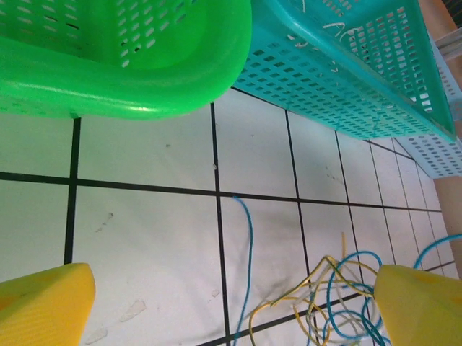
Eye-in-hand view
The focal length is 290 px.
- In a straight line, is the teal basket seen at (350, 65) within 0.19 m of where the gripper's fingertips are? (Y/N)
= Y
- The green basket seen at (131, 59): which way does the teal basket seen at (350, 65) have to move to get there, right or left?
= left
